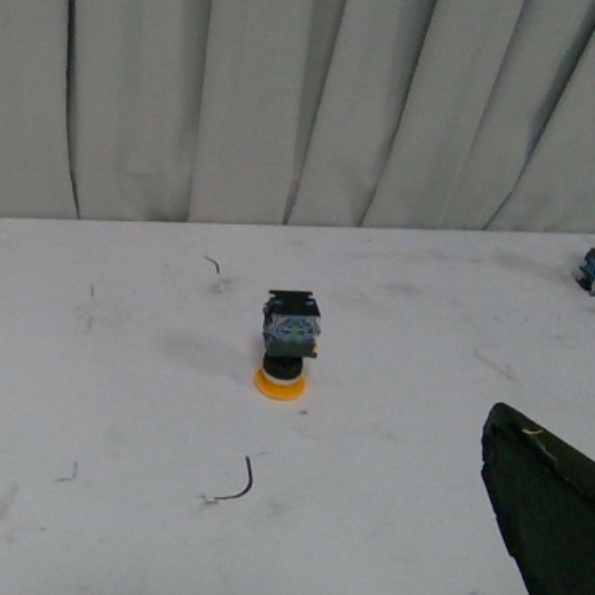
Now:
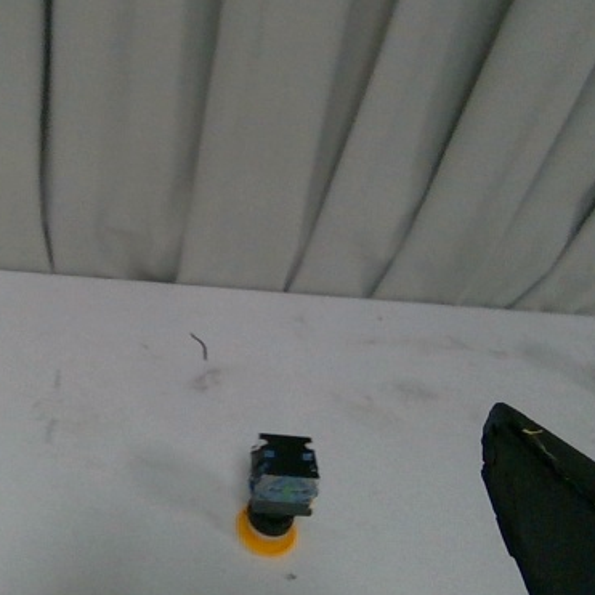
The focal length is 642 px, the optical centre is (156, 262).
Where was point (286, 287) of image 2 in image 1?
[285, 219]
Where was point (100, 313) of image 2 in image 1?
[123, 245]
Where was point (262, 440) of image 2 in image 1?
[271, 295]
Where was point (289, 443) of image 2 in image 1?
[294, 295]
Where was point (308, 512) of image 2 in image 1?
[314, 353]
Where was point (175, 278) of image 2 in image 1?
[188, 214]
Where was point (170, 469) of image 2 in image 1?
[195, 347]
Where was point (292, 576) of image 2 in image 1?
[304, 412]
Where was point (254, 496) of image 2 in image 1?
[267, 342]
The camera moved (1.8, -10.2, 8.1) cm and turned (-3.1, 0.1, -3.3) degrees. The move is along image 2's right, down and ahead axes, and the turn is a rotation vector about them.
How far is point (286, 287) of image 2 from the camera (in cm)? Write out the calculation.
Match in image 1: (285, 219)
Lens distortion: small
Corrected for the turn = (285, 219) rotated by (3.1, -0.1, 3.3) degrees = (288, 192)
Shift in y = 192 - 287 = -95 px
Pixels from centre = 192 - 262 = -70 px
Depth = (focal length · move down - pixels from centre · move ahead) / shift = (642 · (-10.2) - (-70) · 8.1) / (-95) = (-6548.4 - (-567)) / (-95) = -5981.4 / (-95) = 63.0 cm
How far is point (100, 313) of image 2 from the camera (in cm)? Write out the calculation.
Match in image 1: (123, 245)
Lens distortion: small
Corrected for the turn = (123, 245) rotated by (3.1, -0.1, 3.3) degrees = (124, 208)
Shift in y = 208 - 313 = -105 px
Pixels from centre = 208 - 262 = -54 px
Depth = (focal length · move down - pixels from centre · move ahead) / shift = (642 · (-10.2) - (-54) · 8.1) / (-105) = (-6548.4 - (-437.4)) / (-105) = -6111 / (-105) = 58.2 cm
